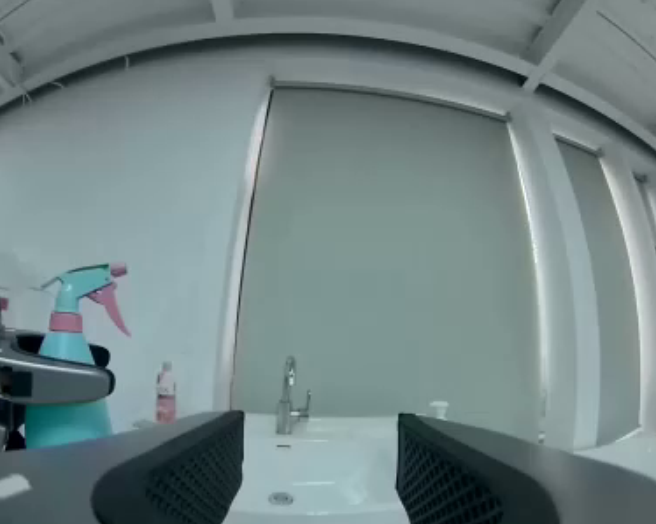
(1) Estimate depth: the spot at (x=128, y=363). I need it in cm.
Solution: 77.5 cm
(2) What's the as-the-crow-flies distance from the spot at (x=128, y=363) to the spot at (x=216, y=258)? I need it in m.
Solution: 0.510 m
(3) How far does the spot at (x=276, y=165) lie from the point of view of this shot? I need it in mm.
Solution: 1265 mm
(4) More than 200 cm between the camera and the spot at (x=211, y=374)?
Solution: No
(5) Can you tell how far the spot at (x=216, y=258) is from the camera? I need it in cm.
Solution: 92.0 cm
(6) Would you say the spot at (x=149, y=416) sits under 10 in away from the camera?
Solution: No
